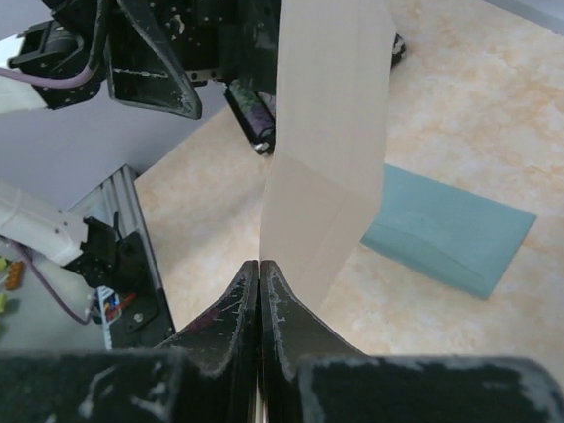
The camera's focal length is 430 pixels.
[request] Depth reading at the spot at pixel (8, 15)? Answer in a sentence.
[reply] The photo places the spot at pixel (8, 15) at a depth of 67.2 cm.
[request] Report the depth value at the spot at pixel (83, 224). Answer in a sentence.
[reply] The spot at pixel (83, 224) sits 63.9 cm from the camera.
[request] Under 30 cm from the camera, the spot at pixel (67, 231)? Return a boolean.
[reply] false
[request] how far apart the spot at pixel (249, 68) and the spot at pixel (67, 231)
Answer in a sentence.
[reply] The estimated distance from the spot at pixel (67, 231) to the spot at pixel (249, 68) is 40.6 cm.
